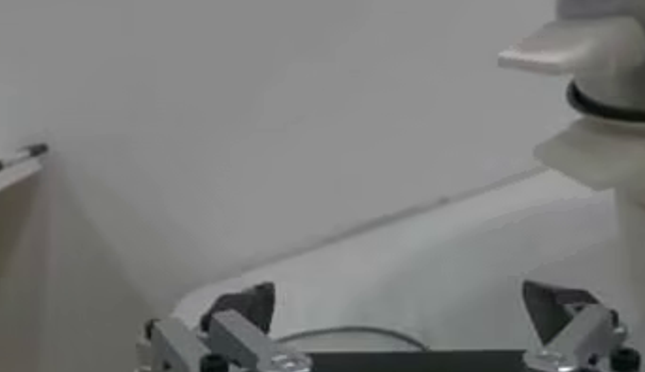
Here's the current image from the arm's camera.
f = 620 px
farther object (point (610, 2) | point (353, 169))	Point (353, 169).
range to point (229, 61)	67.8 cm.
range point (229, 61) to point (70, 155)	21.5 cm.
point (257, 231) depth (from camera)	73.8 cm.
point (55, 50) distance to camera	68.8 cm.
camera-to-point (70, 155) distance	72.4 cm.
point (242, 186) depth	72.2 cm.
